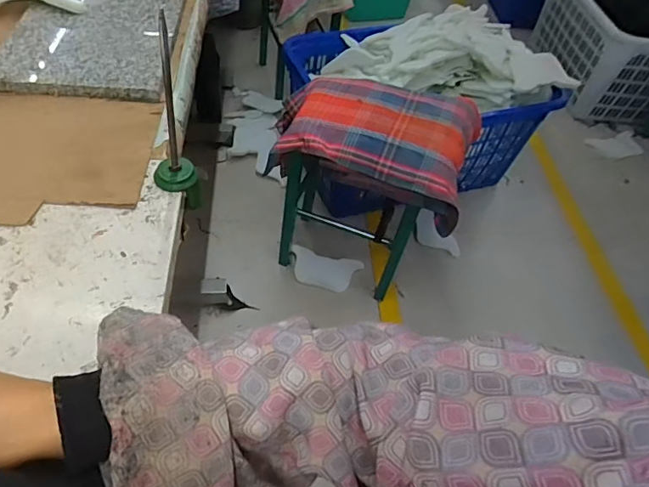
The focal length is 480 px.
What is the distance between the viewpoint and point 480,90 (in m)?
1.574

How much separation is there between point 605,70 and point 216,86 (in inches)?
56.53

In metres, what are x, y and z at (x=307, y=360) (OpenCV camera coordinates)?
(-0.011, 0.067, 0.277)

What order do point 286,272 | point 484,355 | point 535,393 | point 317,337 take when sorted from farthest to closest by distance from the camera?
point 286,272 → point 317,337 → point 484,355 → point 535,393

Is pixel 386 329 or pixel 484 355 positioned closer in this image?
pixel 484 355

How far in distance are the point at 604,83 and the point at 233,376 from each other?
2.147 m

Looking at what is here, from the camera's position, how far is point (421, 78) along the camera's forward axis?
1.501 meters

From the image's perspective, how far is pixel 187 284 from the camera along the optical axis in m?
1.352

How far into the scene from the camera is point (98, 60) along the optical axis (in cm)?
77.6

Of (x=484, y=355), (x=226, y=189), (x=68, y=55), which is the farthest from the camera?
(x=226, y=189)

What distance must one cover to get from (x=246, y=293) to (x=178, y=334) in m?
1.102

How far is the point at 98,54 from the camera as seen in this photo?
0.788 meters

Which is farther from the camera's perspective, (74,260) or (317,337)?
(74,260)

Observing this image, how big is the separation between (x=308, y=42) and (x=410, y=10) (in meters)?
1.215

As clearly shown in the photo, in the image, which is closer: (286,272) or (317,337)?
(317,337)

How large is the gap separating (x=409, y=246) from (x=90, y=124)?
3.692 ft

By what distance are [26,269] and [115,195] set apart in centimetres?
15.1

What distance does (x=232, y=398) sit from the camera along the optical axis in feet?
0.862

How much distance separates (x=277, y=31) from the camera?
1.668m

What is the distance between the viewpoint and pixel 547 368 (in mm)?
247

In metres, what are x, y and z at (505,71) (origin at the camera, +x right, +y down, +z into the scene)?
(0.528, -0.509, 1.501)

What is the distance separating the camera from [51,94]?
28.74 inches

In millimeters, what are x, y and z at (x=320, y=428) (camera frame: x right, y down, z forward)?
(-3, 102, 266)
